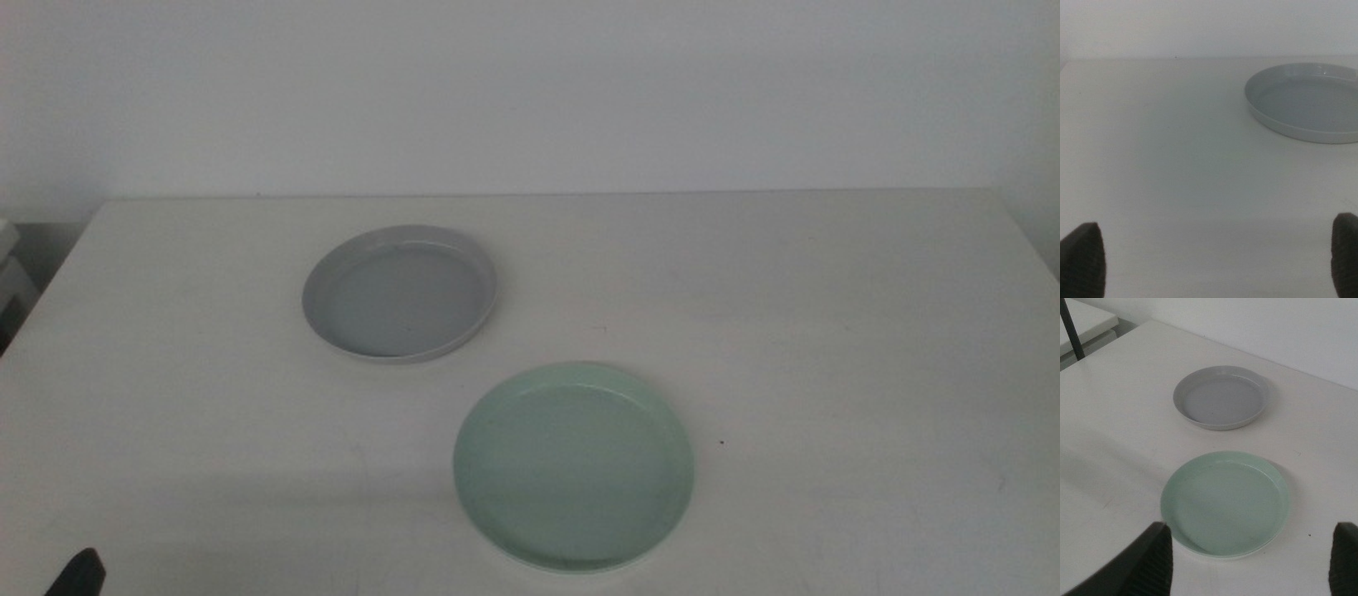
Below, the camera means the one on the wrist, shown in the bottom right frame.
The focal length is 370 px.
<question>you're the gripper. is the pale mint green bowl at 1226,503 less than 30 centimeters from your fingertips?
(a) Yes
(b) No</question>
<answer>b</answer>
